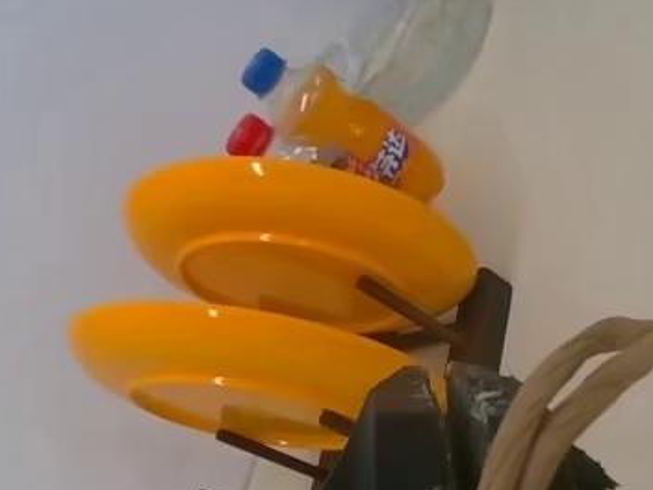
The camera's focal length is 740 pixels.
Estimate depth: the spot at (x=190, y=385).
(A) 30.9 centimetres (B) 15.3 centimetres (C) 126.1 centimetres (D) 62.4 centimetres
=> A
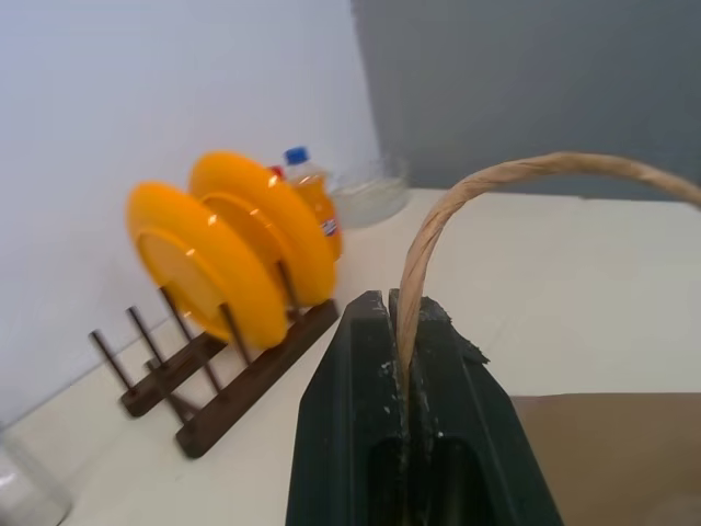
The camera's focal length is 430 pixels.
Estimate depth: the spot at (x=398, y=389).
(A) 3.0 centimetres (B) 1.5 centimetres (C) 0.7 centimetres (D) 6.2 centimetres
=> D
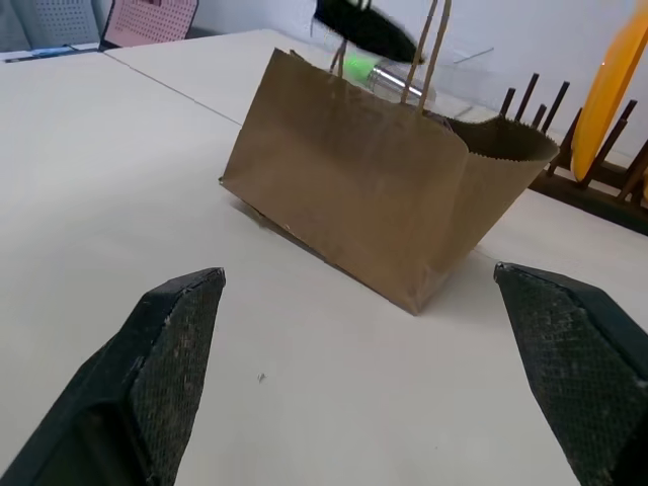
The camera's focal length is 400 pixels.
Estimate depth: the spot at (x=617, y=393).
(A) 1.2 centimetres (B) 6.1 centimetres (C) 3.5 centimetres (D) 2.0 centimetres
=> B
